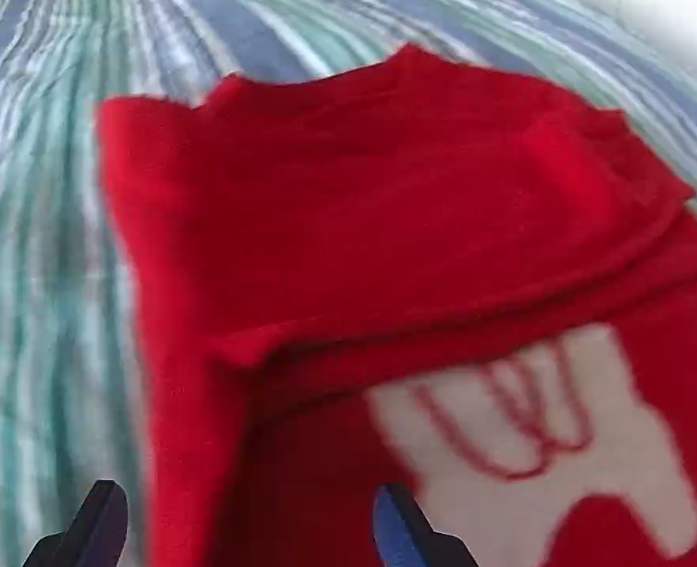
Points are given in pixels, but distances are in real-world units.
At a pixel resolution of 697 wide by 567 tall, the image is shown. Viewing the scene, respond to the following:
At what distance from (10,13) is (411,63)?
2.755 ft

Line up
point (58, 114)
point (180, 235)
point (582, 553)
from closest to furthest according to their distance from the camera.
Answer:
point (582, 553) < point (180, 235) < point (58, 114)

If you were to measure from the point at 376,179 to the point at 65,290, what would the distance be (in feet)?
0.534

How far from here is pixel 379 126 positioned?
283 mm

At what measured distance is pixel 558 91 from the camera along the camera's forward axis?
1.074 ft

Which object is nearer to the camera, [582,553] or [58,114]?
[582,553]

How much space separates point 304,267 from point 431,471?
97mm

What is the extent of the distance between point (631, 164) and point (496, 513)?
10.06 inches

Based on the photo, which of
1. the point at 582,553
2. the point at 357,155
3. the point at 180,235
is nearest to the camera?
the point at 582,553

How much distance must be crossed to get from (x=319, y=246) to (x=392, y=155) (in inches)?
3.38

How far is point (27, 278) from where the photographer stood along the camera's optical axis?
0.668 ft

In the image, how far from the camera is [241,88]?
0.930 ft

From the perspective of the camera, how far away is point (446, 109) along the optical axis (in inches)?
11.65

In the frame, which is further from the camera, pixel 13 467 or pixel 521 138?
pixel 521 138

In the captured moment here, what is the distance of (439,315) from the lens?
7.44 inches

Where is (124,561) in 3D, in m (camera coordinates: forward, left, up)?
(0.124, 0.069, -0.087)

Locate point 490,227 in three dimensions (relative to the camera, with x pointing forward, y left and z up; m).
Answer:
(0.229, -0.069, 0.028)

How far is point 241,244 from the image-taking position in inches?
8.17

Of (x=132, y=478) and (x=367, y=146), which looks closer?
(x=132, y=478)

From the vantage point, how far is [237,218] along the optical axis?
0.219 m

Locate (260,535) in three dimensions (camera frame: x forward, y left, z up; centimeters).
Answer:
(13.2, 2.5, -7.6)

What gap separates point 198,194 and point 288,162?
0.055m

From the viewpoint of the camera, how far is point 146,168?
0.222 metres
